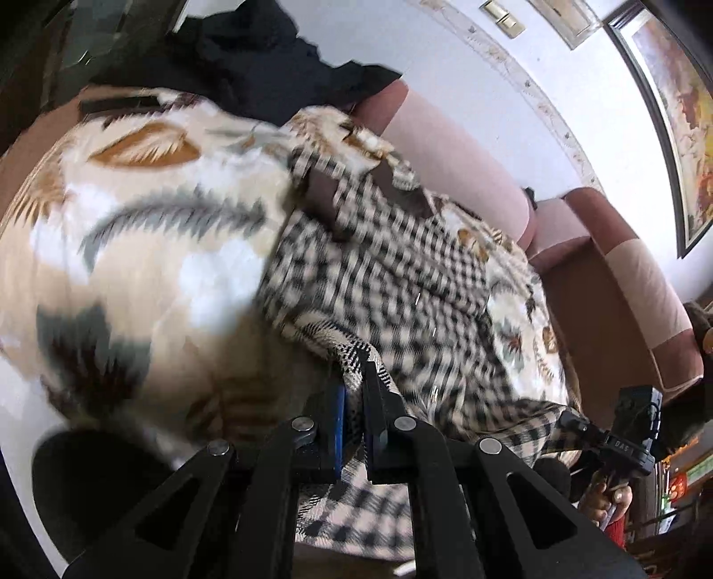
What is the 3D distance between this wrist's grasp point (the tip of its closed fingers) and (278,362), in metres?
0.112

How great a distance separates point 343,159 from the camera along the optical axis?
1.665 feet

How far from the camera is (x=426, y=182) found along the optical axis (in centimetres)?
75.9

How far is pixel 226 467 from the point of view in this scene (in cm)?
5.9

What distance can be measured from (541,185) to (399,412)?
4.388 feet

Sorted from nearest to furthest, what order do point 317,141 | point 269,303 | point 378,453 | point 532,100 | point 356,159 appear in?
1. point 378,453
2. point 269,303
3. point 317,141
4. point 356,159
5. point 532,100

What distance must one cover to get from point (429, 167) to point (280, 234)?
617mm

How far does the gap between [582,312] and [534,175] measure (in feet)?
2.051

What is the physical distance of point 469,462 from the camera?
0.215ft

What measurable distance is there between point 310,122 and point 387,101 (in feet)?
0.915

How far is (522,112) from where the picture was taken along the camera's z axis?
74.5 centimetres

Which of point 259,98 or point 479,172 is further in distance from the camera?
point 479,172

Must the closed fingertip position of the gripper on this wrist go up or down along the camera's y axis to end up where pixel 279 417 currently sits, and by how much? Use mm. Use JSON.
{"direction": "down", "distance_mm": 65}

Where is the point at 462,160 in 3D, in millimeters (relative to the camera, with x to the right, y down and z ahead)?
(331, -426, 721)

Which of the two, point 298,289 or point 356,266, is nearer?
point 298,289

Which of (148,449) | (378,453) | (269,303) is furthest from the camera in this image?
(269,303)

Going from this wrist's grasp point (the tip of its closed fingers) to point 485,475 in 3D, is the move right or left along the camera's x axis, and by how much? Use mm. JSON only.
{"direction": "right", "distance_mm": 35}

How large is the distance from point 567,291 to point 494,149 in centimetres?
64.7

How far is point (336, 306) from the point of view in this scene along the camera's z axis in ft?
0.915

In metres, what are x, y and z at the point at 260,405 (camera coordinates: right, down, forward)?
(-0.078, 0.088, 0.204)

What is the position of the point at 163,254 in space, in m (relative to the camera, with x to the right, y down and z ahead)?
(-0.169, -0.039, 0.198)

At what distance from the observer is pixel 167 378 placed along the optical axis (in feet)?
0.552

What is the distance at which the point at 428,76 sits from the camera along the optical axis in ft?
2.355

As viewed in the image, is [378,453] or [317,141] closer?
[378,453]

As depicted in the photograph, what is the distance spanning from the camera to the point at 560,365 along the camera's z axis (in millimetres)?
703

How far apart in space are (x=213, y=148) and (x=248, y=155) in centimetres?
5.4

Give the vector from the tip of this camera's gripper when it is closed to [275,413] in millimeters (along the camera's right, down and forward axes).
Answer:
(-66, 61, 77)
